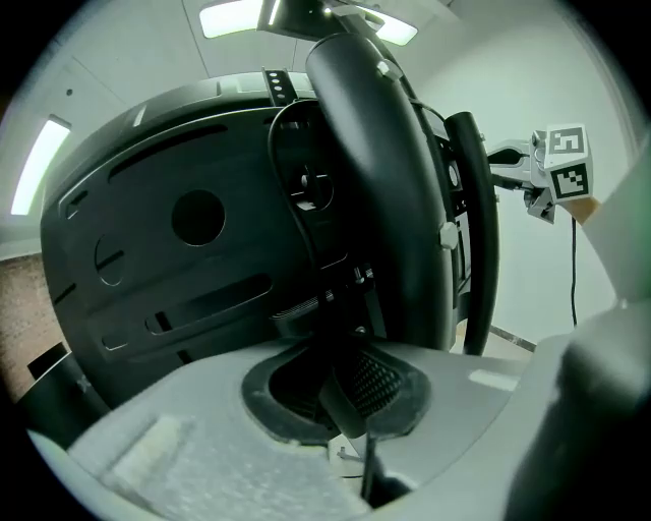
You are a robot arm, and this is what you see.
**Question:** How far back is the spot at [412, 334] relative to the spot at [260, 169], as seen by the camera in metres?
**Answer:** Approx. 0.024 m

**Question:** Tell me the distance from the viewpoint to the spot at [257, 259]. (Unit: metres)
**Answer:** Approx. 0.078 m

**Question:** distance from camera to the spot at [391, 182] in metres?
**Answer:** Approx. 0.066 m

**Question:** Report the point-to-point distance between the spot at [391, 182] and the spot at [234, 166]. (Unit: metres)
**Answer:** Approx. 0.082 m

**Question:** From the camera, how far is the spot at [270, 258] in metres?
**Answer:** Approx. 0.081 m

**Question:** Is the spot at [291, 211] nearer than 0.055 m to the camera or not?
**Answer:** No

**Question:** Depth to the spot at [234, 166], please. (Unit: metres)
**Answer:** Approx. 0.069 m

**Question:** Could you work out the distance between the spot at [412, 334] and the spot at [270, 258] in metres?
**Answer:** Approx. 0.110 m

